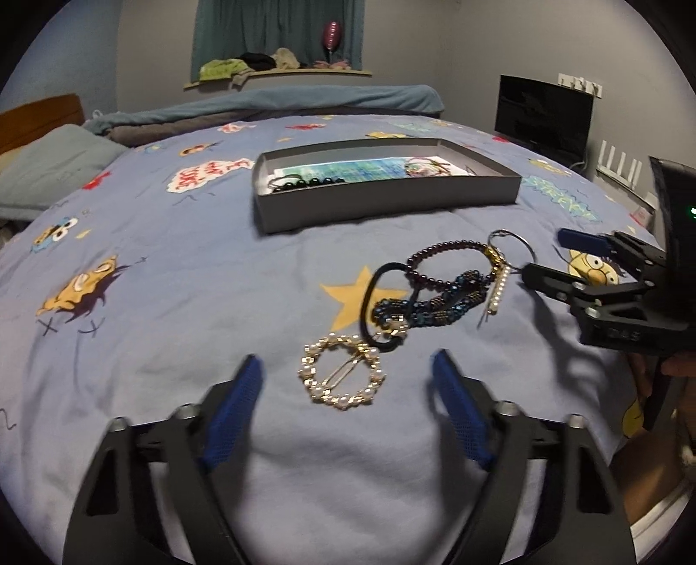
Estimate depth: the spot at pixel 215,111.
A) 182.1 centimetres
B) 41.0 centimetres
C) 86.4 centimetres
D) 19.5 centimetres
Answer:
C)
Estimate depth: the spot at pixel 162,323.
A) 4.1 centimetres
B) 12.8 centimetres
C) 7.3 centimetres
D) 22.6 centimetres
Answer:
B)
Estimate depth: the spot at pixel 349,295.
A) 24.3 centimetres
B) 16.0 centimetres
C) 6.9 centimetres
D) 10.5 centimetres
Answer:
B)
Estimate depth: the spot at pixel 339,348.
A) 8.9 centimetres
B) 13.4 centimetres
C) 20.3 centimetres
Answer:
B)
Estimate depth: the spot at pixel 376,107.
A) 106.1 centimetres
B) 202.3 centimetres
Answer:
A)
Estimate depth: the spot at pixel 351,376.
A) 12.3 centimetres
B) 7.5 centimetres
Answer:
A)
Compute the depth of the spot at pixel 120,337 in camera coordinates.
A) 3.6 centimetres
B) 11.6 centimetres
C) 5.3 centimetres
D) 7.8 centimetres
Answer:
B)
How far from the spot at pixel 120,337 is the spot at pixel 349,295?
A) 14.7 centimetres
B) 9.4 centimetres
C) 6.0 centimetres
D) 3.8 centimetres
Answer:
A)
